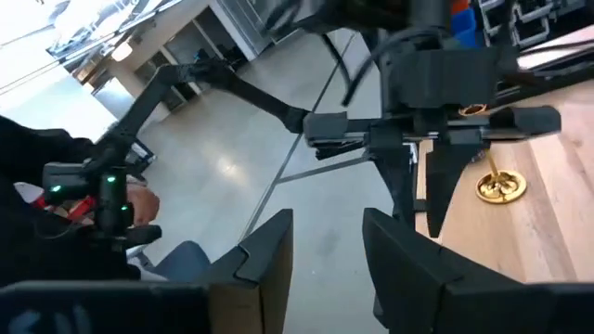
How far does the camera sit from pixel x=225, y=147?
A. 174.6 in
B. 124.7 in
A. 174.6 in
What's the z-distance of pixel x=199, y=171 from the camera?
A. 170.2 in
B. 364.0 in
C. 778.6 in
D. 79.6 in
A. 170.2 in
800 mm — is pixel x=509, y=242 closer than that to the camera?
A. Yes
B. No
A. Yes
